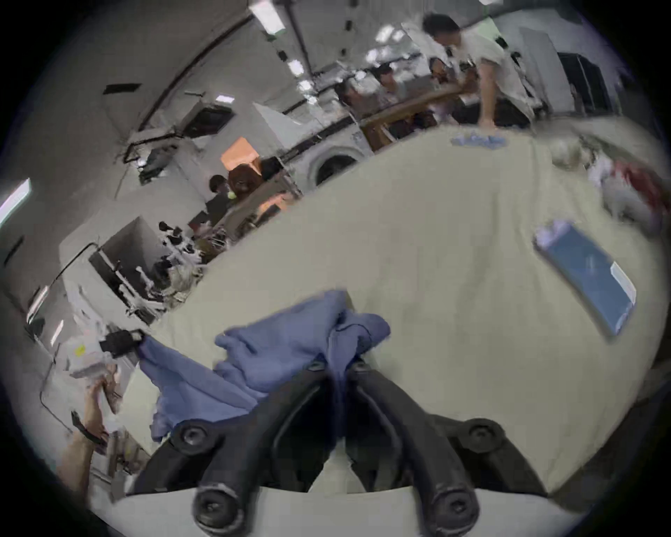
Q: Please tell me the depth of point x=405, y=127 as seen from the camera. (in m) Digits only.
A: 1.624
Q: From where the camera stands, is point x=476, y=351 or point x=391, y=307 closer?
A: point x=476, y=351
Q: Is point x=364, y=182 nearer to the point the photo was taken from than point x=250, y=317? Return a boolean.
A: False
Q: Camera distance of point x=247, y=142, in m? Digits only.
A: 4.949
